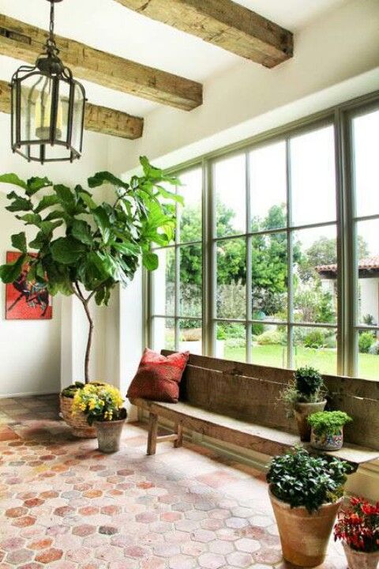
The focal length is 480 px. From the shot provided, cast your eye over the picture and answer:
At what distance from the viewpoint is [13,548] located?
94.2 inches

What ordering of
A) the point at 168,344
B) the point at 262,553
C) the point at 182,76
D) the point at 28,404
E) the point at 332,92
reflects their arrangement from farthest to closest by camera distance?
the point at 28,404 → the point at 168,344 → the point at 182,76 → the point at 332,92 → the point at 262,553

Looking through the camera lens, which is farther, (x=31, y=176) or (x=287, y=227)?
(x=31, y=176)

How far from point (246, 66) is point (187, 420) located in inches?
106

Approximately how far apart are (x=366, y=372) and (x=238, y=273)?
1.38 meters

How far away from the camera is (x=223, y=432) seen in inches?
123

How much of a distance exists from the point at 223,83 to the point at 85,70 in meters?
1.12

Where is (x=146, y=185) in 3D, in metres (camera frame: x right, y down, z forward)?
(-0.39, -0.89, 4.30)

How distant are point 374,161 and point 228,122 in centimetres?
126

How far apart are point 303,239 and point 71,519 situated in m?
2.38

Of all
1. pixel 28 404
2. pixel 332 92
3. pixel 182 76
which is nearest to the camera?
pixel 332 92

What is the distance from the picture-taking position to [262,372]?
11.1 ft

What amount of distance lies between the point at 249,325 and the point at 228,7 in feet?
7.40

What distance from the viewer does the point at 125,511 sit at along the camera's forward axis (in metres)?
2.83

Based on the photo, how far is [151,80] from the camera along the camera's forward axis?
12.5ft

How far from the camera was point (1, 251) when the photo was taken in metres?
6.48

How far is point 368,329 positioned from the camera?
10.1ft

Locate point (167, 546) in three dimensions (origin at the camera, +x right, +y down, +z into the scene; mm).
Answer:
(-111, 1337, 2436)

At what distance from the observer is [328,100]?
3221 millimetres

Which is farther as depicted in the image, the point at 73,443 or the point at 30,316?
the point at 30,316

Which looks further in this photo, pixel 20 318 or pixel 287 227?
pixel 20 318

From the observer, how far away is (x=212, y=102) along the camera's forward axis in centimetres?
400

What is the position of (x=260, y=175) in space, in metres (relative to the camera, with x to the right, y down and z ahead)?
(0.58, -0.88, 3.85)
